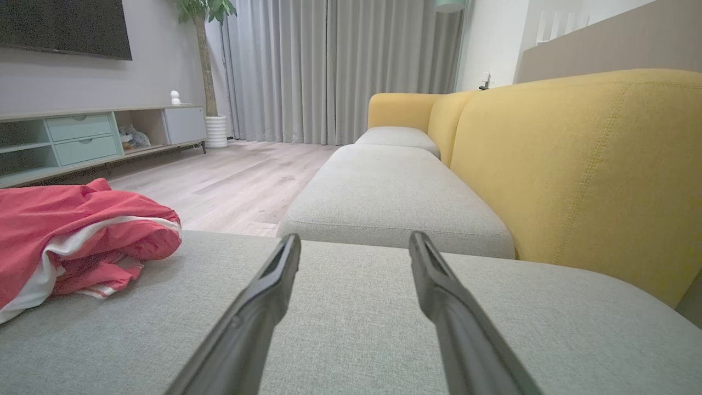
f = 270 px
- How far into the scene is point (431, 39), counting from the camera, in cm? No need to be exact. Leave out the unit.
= 305
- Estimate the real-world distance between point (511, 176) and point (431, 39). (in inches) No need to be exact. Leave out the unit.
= 121
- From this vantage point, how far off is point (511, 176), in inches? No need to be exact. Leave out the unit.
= 28
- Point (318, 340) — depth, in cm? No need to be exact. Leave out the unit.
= 25
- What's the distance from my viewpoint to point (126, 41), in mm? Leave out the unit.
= 2127
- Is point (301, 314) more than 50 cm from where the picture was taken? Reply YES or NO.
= NO
